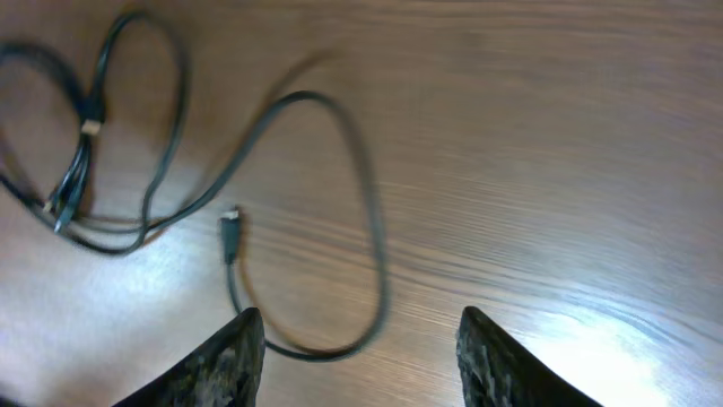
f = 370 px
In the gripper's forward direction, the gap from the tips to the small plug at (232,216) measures 19 cm.
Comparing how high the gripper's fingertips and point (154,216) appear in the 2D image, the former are lower.
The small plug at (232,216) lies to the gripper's left.
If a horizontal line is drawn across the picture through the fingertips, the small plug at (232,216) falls above it.
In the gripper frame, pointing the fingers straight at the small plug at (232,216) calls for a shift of 10 cm to the left and 6 cm down.
